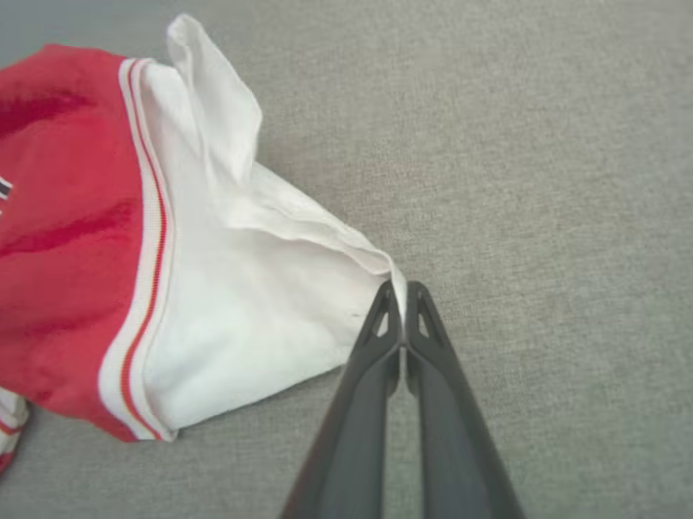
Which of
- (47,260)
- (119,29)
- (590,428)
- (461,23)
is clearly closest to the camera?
(590,428)

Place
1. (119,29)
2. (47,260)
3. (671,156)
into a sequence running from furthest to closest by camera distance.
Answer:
1. (119,29)
2. (47,260)
3. (671,156)

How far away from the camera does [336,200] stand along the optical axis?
0.16 m

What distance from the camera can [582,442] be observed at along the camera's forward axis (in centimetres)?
10.7

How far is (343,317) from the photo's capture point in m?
0.13

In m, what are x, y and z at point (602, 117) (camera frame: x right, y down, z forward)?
(0.114, -0.063, 0.143)

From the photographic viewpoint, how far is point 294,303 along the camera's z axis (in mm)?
136

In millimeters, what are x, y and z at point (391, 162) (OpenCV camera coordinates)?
(21, -45, 162)

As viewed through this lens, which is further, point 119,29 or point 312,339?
point 119,29

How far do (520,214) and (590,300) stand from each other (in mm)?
42

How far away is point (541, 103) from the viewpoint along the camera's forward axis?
0.15 meters

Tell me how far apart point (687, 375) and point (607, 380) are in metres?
0.03

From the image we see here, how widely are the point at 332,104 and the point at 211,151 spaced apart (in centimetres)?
7.9

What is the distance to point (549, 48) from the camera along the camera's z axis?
0.542 ft

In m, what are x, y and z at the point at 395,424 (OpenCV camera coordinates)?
(0.017, 0.058, 0.122)

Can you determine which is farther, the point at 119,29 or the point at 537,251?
the point at 119,29

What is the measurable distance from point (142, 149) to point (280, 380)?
0.11m

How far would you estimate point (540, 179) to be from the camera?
0.458 ft

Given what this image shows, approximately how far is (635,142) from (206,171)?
181 millimetres

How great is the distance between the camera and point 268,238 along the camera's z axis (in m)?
0.14

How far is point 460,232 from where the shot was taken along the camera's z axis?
5.53 inches

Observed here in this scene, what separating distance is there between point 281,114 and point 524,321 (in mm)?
159

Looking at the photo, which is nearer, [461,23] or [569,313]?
[569,313]
